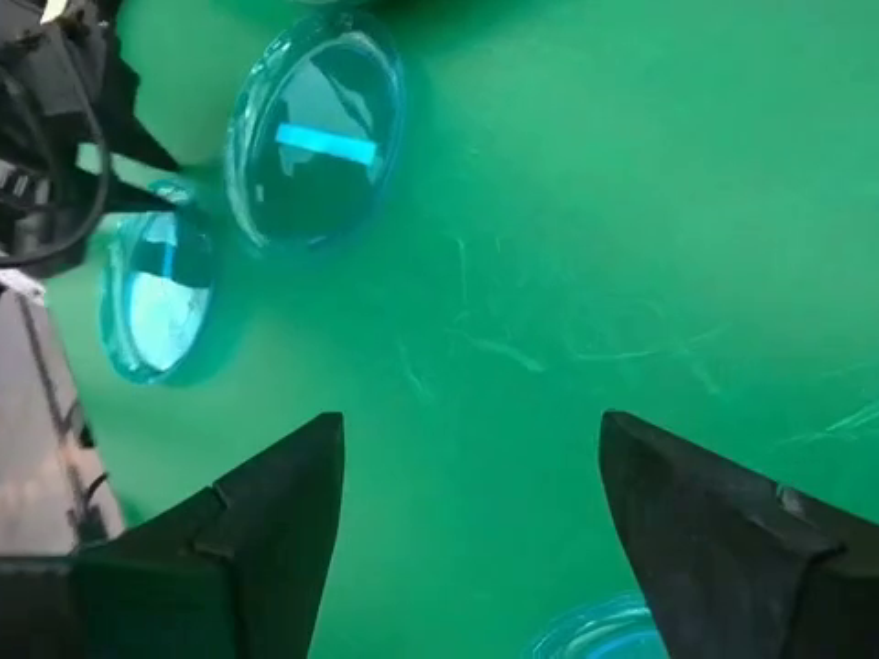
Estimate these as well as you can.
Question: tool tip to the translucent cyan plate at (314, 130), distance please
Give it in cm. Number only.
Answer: 30.7

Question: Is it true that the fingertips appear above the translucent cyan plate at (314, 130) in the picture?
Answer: no

